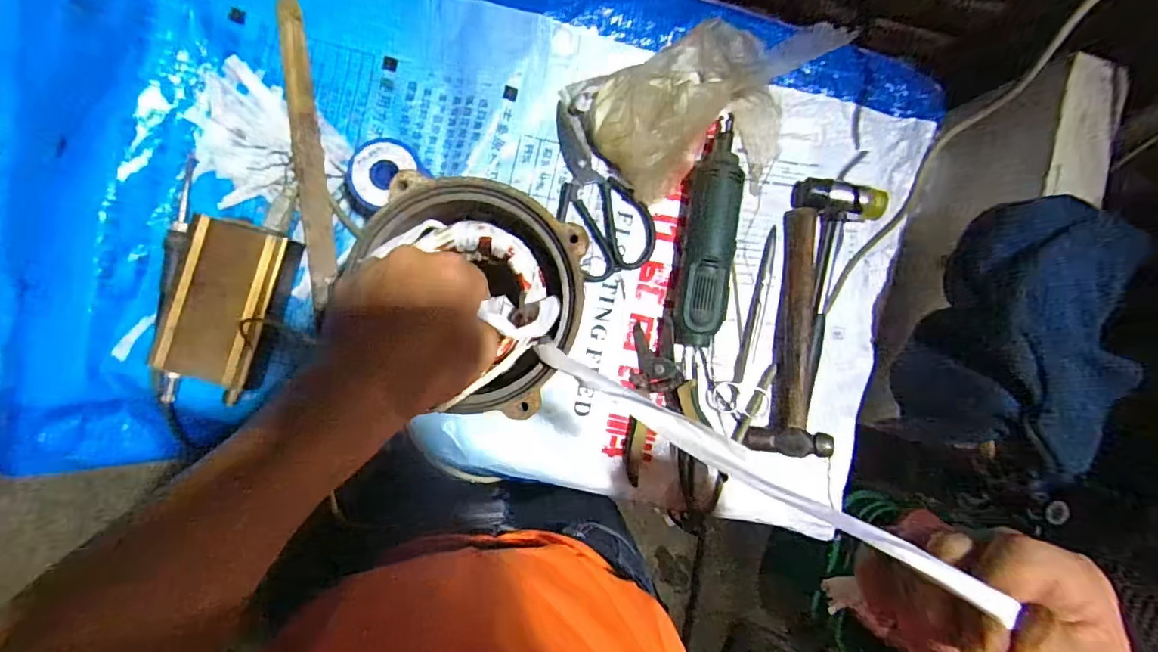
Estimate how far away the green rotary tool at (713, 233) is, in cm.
50.9
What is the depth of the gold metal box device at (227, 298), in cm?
47.8
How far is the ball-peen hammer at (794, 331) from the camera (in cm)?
51.1
